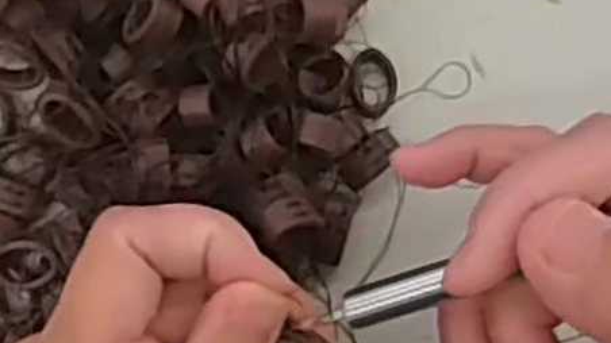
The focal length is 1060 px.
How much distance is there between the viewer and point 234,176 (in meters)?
0.31

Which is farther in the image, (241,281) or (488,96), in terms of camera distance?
(488,96)

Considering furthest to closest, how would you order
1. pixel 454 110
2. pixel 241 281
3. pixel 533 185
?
1. pixel 454 110
2. pixel 241 281
3. pixel 533 185

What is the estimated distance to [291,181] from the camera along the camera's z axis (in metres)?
0.32

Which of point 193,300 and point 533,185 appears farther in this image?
point 193,300

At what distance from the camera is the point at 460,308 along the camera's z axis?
249 mm

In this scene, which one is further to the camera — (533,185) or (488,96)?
(488,96)

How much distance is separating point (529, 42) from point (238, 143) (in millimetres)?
107

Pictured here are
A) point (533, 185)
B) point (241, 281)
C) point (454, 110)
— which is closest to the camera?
point (533, 185)

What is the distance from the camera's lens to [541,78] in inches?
13.81

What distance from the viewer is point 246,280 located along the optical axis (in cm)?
25.0

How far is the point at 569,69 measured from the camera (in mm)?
351

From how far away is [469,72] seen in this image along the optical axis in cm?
35.0

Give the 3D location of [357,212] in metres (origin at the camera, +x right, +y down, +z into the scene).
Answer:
(0.017, 0.013, 0.340)

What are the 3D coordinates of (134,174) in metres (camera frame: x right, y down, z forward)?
(-0.049, 0.001, 0.305)

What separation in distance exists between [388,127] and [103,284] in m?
0.13

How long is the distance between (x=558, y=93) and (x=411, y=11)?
5.6cm

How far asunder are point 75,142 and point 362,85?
0.09 meters

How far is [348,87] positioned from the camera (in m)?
0.34

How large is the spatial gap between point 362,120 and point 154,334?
114 mm

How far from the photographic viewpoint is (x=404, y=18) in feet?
1.16

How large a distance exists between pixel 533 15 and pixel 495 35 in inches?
0.57

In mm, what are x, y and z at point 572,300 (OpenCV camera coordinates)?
(53, 26, 210)
